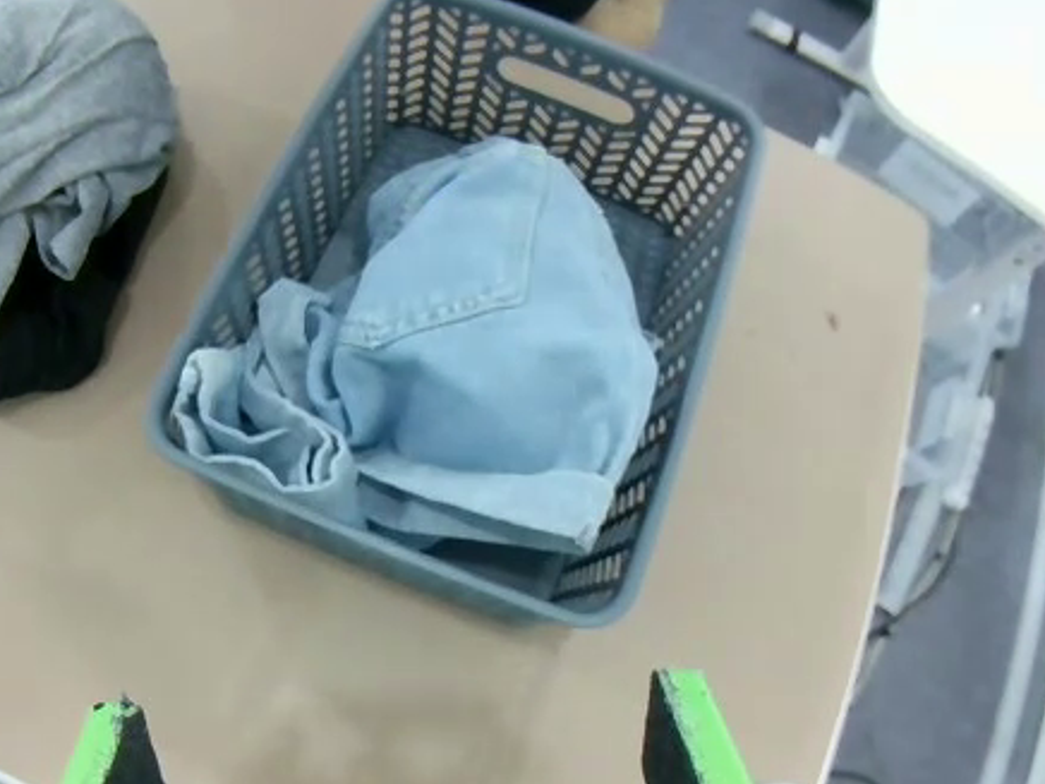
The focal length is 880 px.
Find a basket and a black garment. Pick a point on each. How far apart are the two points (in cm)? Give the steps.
Basket: pixel (449, 68), depth ≈ 47.6 cm
Black garment: pixel (44, 344), depth ≈ 45.1 cm
Difference in the image plane ≈ 28.4 cm
Depth difference = 47.6 − 45.1 = 2.5 cm
Total distance = √(difference in the image plane² + depth difference²) = √(28.4² + 2.5²) = 28.5 cm
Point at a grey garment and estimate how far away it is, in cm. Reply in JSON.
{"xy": [13, 121], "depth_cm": 39.7}
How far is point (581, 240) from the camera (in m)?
0.399
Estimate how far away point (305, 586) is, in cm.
47.2
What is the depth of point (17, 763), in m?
0.437
